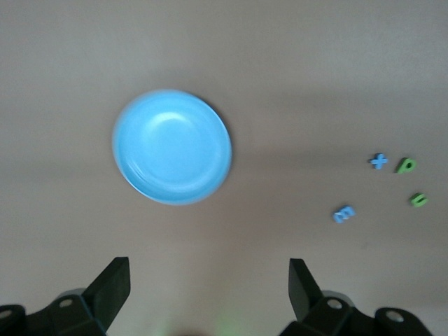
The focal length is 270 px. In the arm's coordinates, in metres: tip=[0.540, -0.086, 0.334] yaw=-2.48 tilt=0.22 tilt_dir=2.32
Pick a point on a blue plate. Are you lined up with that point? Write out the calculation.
Blue plate: pixel (171, 147)
Spot straight below the gripper: (216, 149)
Gap right in the image ~ -0.080 m
Gap up in the image ~ 0.005 m
Image right, in the arm's axes = (cos(yaw), sin(yaw)) = (cos(-2.48), sin(-2.48)) = (-0.789, -0.614)
Image up, in the arm's axes = (-sin(yaw), cos(yaw)) = (0.614, -0.789)
Move = gap right * image right + gap up * image up = -0.080 * (-0.789, -0.614) + 0.005 * (0.614, -0.789) = (0.066, 0.045) m
Goal = tip + move = (0.540, -0.086) + (0.066, 0.045) = (0.606, -0.041) m
Distance to move = sqrt(0.066**2 + 0.045**2) = 0.080 m
Lined up (within 0.02 m)? 0.080 >= 0.02, so no
